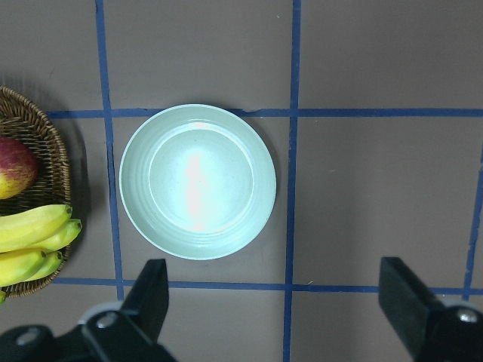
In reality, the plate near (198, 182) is 20 cm wide.
